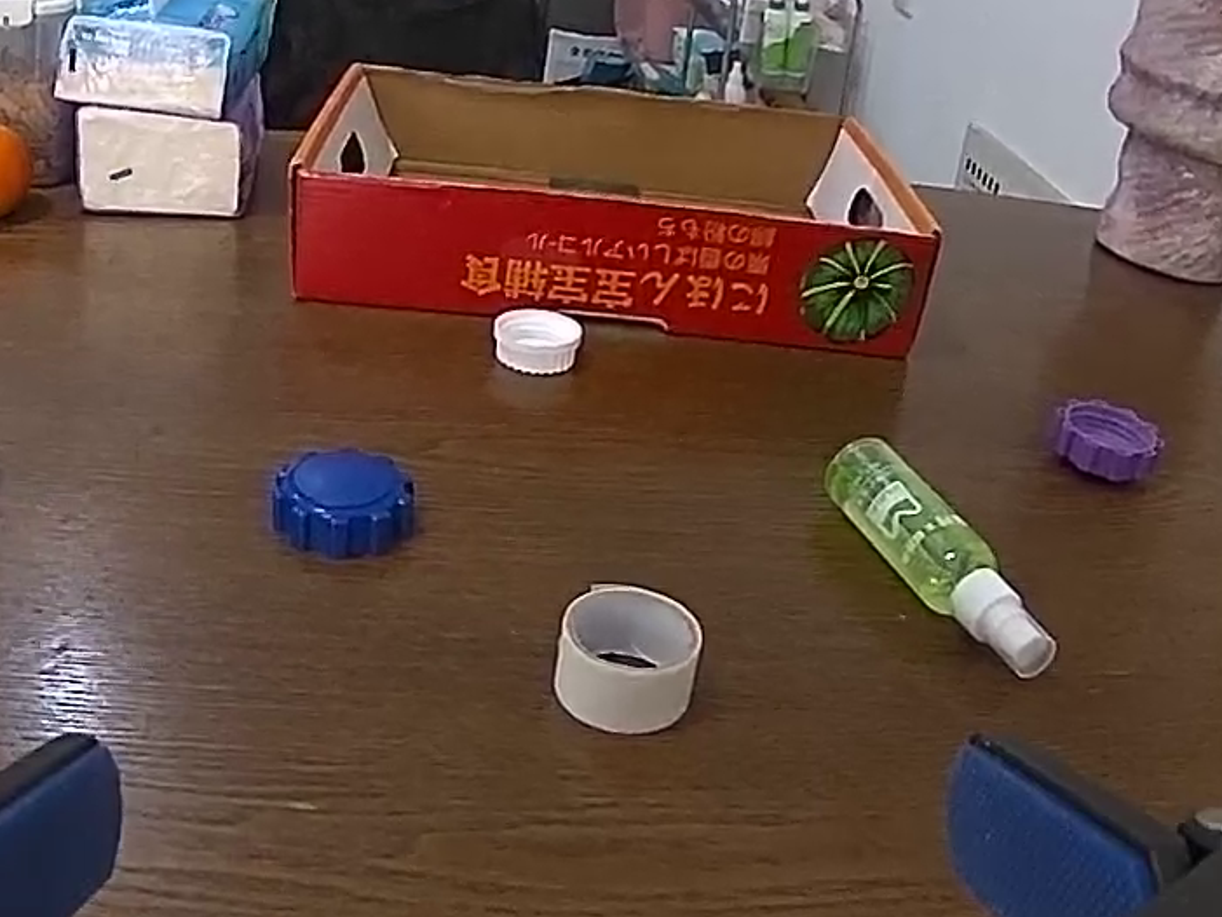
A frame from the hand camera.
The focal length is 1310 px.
1. Suppose the image is mirrored across its horizontal midline. Is the ridged blue lid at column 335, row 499 then right or left of centre?
Left.
2. If the photo is flipped horizontally, on which side of the purple cap at column 1100, row 436 would the ridged blue lid appear: right or left?
Right.
